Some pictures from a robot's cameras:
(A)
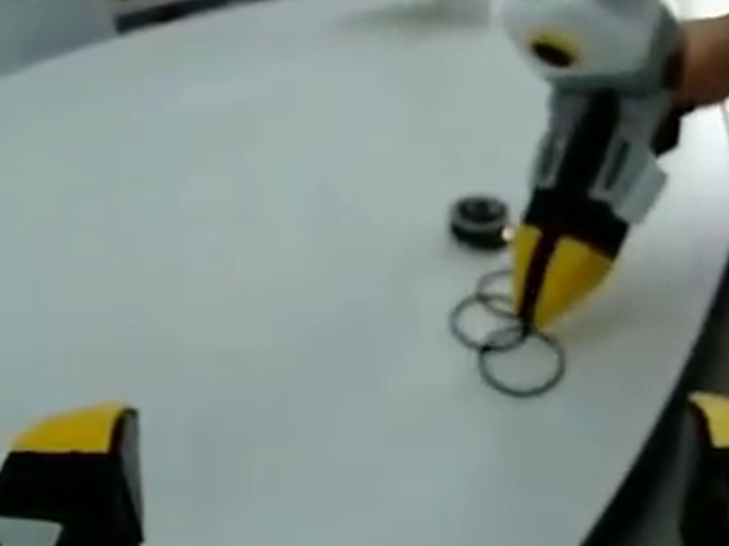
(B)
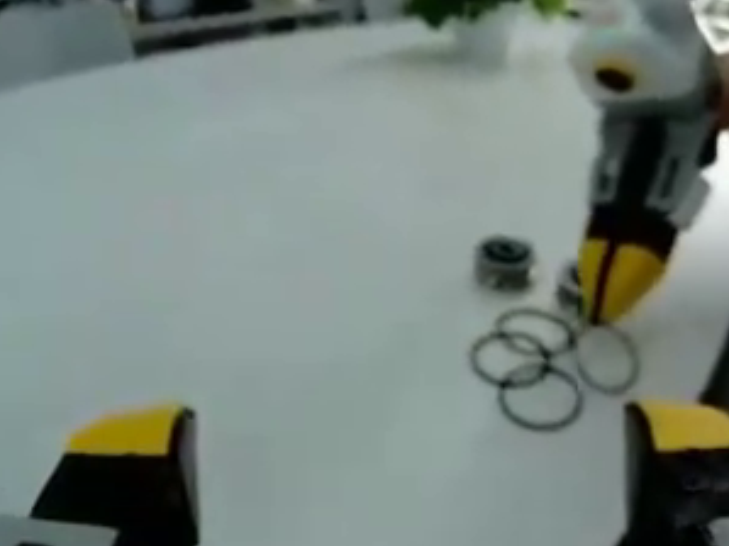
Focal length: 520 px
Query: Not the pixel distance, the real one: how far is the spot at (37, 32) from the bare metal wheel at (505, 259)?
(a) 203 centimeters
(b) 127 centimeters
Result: (b)
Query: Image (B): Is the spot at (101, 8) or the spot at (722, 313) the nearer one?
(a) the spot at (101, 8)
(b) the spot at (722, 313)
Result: (b)
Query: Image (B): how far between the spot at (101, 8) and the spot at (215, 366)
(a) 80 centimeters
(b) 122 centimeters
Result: (b)
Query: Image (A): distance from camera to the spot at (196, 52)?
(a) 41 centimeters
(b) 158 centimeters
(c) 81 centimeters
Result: (c)
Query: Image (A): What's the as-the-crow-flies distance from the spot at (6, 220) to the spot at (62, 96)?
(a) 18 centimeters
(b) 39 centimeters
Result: (b)
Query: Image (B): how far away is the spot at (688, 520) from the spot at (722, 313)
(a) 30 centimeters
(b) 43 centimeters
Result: (a)
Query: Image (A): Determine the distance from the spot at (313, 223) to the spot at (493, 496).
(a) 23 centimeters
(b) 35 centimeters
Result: (a)
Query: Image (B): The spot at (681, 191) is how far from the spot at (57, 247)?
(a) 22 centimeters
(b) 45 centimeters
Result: (b)
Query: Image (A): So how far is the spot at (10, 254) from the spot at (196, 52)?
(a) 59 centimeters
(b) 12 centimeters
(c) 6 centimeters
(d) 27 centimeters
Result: (a)
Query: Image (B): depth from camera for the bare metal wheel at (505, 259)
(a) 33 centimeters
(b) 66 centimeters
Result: (a)
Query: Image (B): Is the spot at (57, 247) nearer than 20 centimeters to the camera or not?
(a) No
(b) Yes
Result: (a)
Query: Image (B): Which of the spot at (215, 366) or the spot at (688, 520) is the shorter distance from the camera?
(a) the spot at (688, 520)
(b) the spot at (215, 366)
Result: (a)
